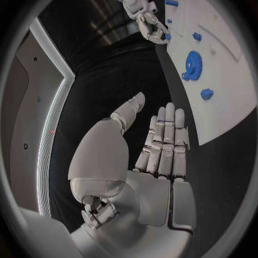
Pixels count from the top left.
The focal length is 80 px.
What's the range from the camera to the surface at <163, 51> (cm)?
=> 35.0 centimetres
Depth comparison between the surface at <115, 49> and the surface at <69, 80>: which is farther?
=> the surface at <69, 80>
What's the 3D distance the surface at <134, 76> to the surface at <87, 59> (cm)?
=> 123.5 centimetres
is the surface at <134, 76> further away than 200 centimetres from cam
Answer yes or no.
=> no
